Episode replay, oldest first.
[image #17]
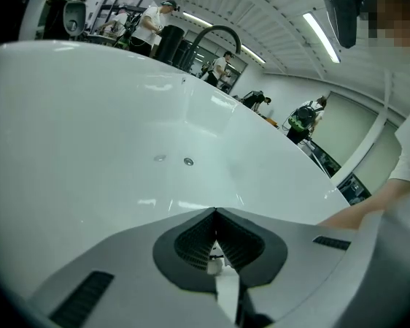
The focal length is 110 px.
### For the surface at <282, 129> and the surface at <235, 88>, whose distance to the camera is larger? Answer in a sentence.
Of the surface at <282, 129> and the surface at <235, 88>, the more distant from the viewpoint is the surface at <235, 88>.

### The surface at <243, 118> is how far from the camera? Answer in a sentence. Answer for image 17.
The surface at <243, 118> lies at roughly 97.2 cm from the camera.

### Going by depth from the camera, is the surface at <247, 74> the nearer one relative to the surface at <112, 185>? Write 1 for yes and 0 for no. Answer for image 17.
0

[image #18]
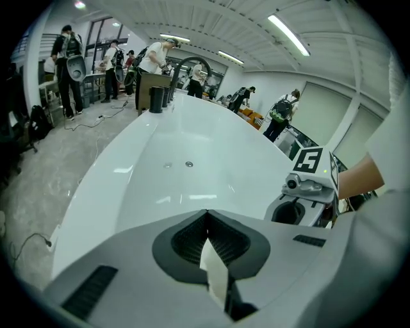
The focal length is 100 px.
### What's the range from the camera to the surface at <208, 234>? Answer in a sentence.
From the lens, the surface at <208, 234> is about 9.8 cm away.

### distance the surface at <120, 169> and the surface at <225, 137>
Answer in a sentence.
The distance of the surface at <120, 169> from the surface at <225, 137> is about 103.5 cm.

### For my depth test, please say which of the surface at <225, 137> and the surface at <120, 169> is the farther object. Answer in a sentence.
Between the surface at <225, 137> and the surface at <120, 169>, the more distant from the lens is the surface at <225, 137>.

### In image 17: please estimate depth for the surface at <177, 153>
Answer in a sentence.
The image puts the surface at <177, 153> at a depth of 72.1 cm.

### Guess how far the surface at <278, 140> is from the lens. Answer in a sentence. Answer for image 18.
The image puts the surface at <278, 140> at a depth of 225.3 cm.

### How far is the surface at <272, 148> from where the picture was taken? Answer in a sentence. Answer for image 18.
The surface at <272, 148> is at a depth of 55.4 cm.

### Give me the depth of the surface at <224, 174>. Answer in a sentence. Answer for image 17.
The estimated depth of the surface at <224, 174> from the camera is 78.4 cm.

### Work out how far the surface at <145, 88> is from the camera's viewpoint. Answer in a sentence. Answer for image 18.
The camera depth at the surface at <145, 88> is 110.2 cm.

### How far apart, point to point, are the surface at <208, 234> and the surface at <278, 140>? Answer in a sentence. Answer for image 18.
The surface at <208, 234> and the surface at <278, 140> are 300.3 cm apart.

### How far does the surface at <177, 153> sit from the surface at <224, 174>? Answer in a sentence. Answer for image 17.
The distance of the surface at <224, 174> from the surface at <177, 153> is about 35.7 cm.

